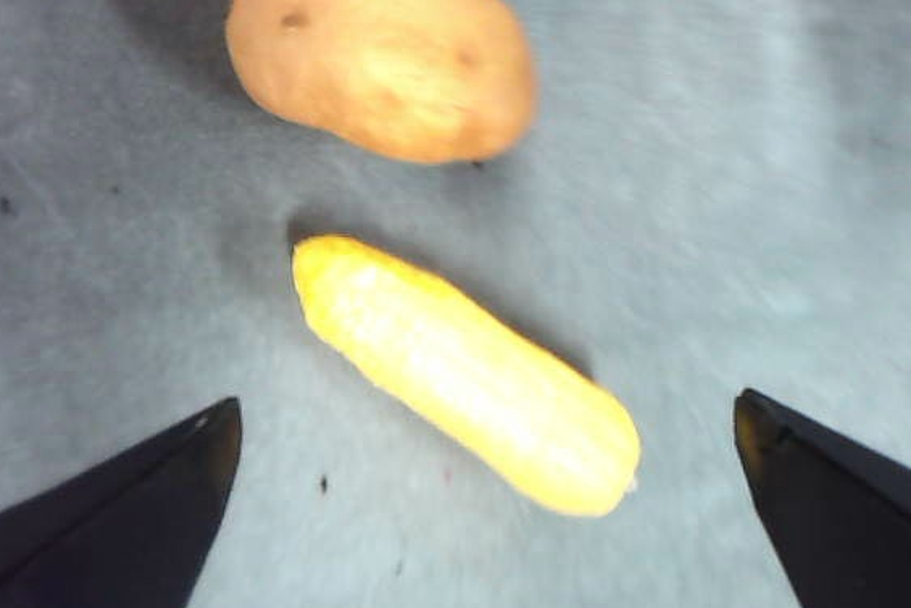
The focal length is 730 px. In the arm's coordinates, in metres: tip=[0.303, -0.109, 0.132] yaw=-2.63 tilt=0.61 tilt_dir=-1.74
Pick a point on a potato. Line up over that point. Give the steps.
Potato: at (384, 47)
Where the gripper would land: (343, 385)
Offset right in the image ≈ -0.003 m
Offset up in the image ≈ 0.095 m
Image right, in the arm's axes = (cos(yaw), sin(yaw)) = (cos(-2.63), sin(-2.63)) = (-0.872, -0.490)
Image up, in the arm's axes = (-sin(yaw), cos(yaw)) = (0.490, -0.872)
Move = offset right × image right + offset up × image up = -0.003 × (-0.872, -0.490) + 0.095 × (0.490, -0.872) = (0.049, -0.081) m
New position = tip + move = (0.303, -0.109) + (0.049, -0.081) = (0.352, -0.190) m
Length of the move = √(0.049² + (-0.081)²) = 0.095 m
Lined up before moving (within 0.02 m)? 0.095 ≥ 0.02, so no
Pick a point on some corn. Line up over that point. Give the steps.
Corn: at (465, 373)
Where the gripper would land: (343, 385)
Offset right in the image ≈ 0.028 m
Offset up in the image ≈ 0.005 m
Image right, in the arm's axes = (cos(yaw), sin(yaw)) = (cos(-2.63), sin(-2.63)) = (-0.872, -0.490)
Image up, in the arm's axes = (-sin(yaw), cos(yaw)) = (0.490, -0.872)
Move = offset right × image right + offset up × image up = 0.028 × (-0.872, -0.490) + 0.005 × (0.490, -0.872) = (-0.022, -0.018) m
New position = tip + move = (0.303, -0.109) + (-0.022, -0.018) = (0.281, -0.127) m
Length of the move = √((-0.022)² + (-0.018)²) = 0.028 m
Lined up before moving (within 0.02 m)? 0.028 ≥ 0.02, so no
